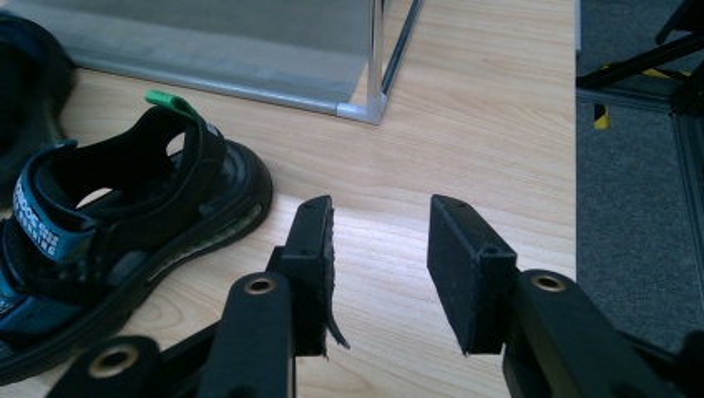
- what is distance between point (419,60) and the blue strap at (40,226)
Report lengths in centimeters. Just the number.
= 30.0
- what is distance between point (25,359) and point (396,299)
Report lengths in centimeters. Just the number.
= 19.1
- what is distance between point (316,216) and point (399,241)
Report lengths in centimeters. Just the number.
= 14.9
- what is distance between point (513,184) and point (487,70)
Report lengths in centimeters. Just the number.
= 12.5
